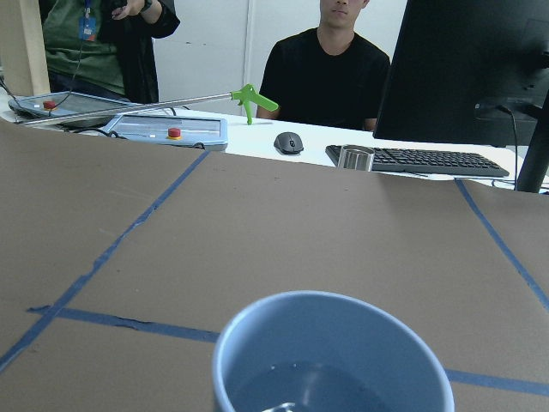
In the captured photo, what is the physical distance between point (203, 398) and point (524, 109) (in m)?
0.73

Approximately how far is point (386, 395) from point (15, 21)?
1.48 m

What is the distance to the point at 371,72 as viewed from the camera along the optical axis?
142.7 cm

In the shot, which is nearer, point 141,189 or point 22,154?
point 141,189

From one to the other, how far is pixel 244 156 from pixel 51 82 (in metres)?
1.22

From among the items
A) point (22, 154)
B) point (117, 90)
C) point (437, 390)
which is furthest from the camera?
point (117, 90)

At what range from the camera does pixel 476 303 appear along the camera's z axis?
0.35m

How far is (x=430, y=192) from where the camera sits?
1.907ft

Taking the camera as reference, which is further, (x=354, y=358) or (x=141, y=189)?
(x=141, y=189)

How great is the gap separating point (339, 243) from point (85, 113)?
849 mm

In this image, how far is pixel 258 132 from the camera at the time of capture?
1.17 m

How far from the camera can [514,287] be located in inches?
14.74

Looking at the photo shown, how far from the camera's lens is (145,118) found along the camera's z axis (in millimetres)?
1068

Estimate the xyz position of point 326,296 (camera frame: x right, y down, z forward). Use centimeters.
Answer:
(2.1, 3.7, 16.1)

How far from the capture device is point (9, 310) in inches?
11.22

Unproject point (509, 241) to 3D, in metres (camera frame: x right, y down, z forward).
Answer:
(0.272, 0.043, 0.461)

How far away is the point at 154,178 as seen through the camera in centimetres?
53.0

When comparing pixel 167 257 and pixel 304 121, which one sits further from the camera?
pixel 304 121

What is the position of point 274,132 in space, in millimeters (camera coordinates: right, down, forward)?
(-2, -216, 1189)

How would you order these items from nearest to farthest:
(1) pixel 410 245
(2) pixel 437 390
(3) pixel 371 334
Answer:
(2) pixel 437 390 → (3) pixel 371 334 → (1) pixel 410 245

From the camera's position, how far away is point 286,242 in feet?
1.35

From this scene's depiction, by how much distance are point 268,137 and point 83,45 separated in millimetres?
898

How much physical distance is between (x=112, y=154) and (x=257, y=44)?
2.02 metres
